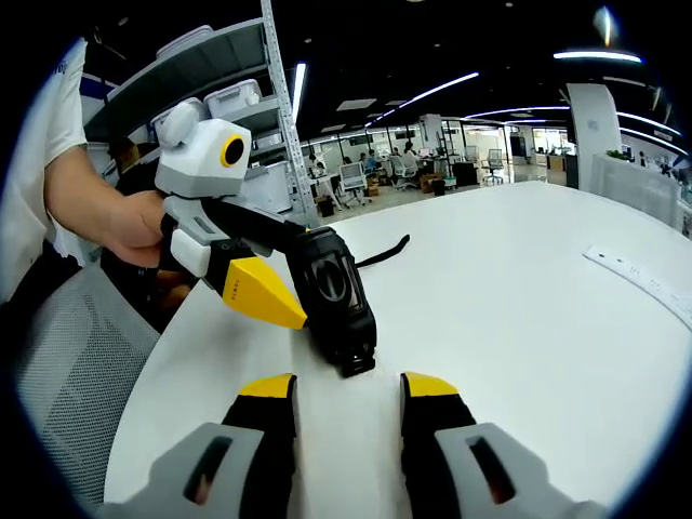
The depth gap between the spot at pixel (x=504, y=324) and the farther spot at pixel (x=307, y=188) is 775 millimeters.
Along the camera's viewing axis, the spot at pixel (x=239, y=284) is 105 millimeters out.
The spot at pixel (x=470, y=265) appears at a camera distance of 234 millimeters.
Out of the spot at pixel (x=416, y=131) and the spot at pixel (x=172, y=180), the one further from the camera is the spot at pixel (x=416, y=131).
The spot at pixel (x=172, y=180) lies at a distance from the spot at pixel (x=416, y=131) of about 6383 millimeters.
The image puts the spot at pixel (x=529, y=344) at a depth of 120 millimeters.
